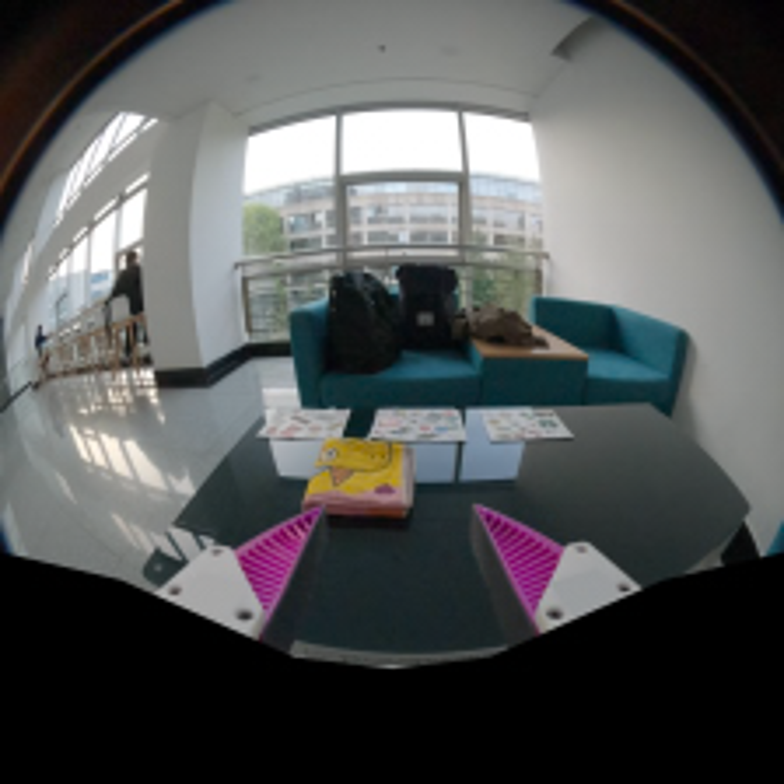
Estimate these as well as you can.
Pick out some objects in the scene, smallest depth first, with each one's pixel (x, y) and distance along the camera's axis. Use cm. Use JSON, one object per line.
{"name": "yellow book", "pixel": [358, 477], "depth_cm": 49.4}
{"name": "white sticker sheet", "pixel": [502, 425], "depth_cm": 68.4}
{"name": "white sticker sheet", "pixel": [390, 425], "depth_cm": 70.7}
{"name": "white sticker sheet", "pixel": [281, 425], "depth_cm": 71.9}
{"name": "black backpack", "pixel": [362, 313], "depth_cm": 105.9}
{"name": "teal sofa", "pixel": [418, 376], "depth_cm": 111.5}
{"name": "teal sofa", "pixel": [631, 355], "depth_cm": 129.9}
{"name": "black backpack", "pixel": [425, 295], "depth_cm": 143.4}

